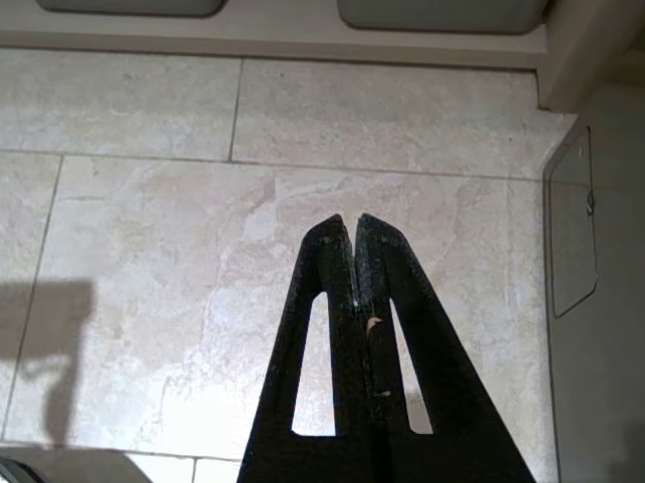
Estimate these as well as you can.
Input: Determine the distance from the spot at (400, 180) to the spot at (625, 2).
[A] 391 mm [B] 558 mm [C] 274 mm
Output: [C]
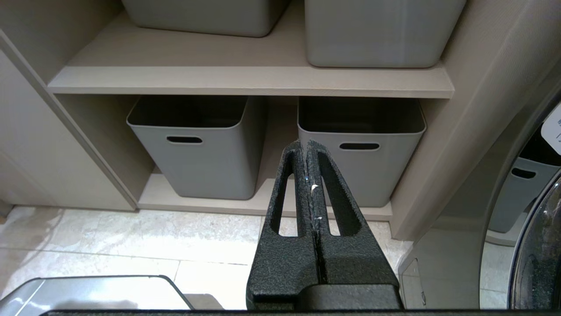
Input: Determine the distance from the spot at (503, 127) to the spot at (103, 23).
[A] 796 mm [B] 363 mm [C] 537 mm
Output: [A]
